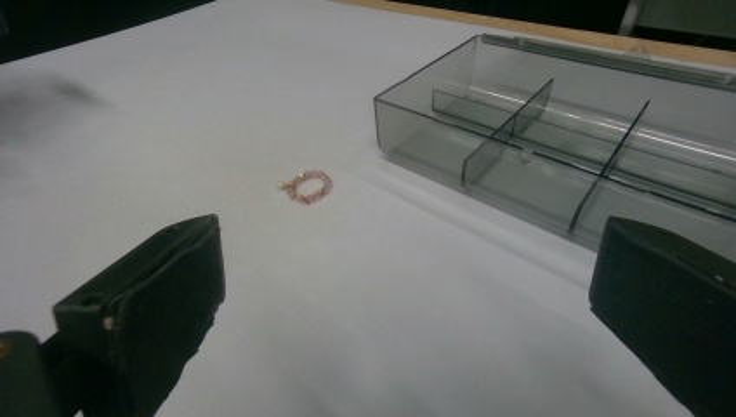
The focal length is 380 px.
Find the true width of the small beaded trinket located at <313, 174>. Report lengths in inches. The span of the small beaded trinket located at <313, 174> from edge to edge is 1.1 inches.
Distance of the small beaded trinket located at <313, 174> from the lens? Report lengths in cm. Measured from the camera, the small beaded trinket located at <313, 174> is 24.4 centimetres away.
